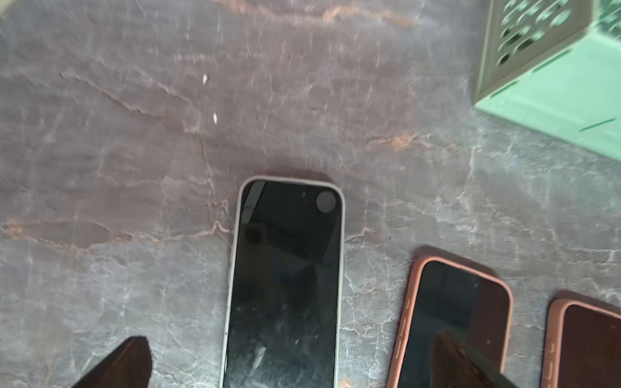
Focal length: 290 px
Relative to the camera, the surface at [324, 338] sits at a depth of 0.194 m.
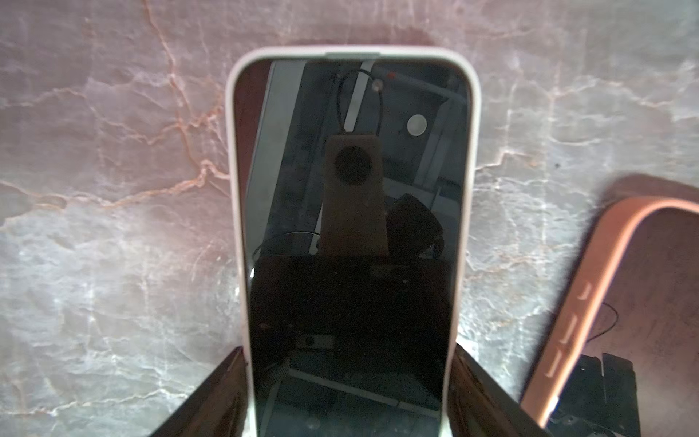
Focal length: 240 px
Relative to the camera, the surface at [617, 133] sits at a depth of 0.085 m.
